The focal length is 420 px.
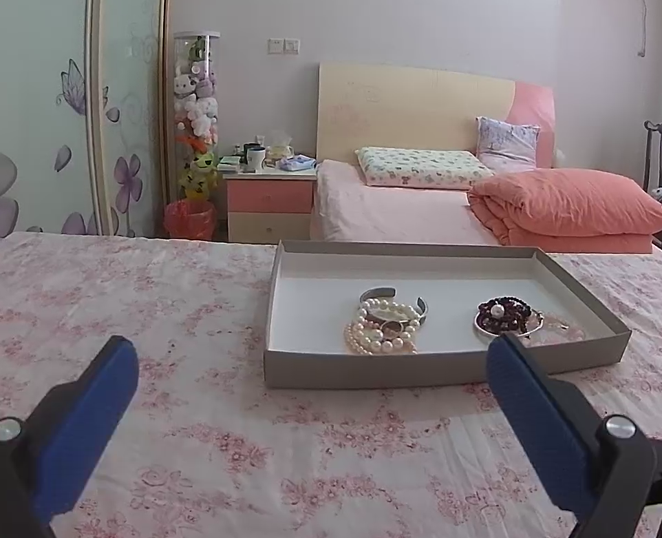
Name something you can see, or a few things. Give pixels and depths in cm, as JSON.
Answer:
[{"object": "bed", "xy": [385, 204], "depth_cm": 171.1}, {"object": "folded coral quilt", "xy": [570, 204], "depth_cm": 125.9}, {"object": "wardrobe", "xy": [27, 49], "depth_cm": 88.3}, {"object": "pink nightstand", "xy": [271, 204], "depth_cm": 211.5}]

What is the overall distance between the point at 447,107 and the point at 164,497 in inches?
95.23

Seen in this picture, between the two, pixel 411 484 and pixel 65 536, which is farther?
pixel 411 484

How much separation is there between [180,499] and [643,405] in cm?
35.8

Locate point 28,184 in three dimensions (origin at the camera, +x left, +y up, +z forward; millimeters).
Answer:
(911, 231, 1019)

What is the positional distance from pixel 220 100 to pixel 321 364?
224.7cm

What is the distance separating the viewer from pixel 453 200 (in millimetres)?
1814

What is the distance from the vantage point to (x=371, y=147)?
2.29m

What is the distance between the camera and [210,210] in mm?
2049

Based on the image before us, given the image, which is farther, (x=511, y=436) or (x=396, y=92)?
(x=396, y=92)

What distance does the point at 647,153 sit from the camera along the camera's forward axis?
2.06 metres

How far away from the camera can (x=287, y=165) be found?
213.3cm

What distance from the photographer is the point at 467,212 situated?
169.1 cm

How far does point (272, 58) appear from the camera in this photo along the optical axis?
7.000ft

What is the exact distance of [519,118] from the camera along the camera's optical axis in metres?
2.29

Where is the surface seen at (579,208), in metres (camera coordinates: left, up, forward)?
(-0.847, 0.184, 1.253)

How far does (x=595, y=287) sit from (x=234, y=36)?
7.352ft

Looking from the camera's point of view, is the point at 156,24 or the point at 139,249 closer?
the point at 139,249
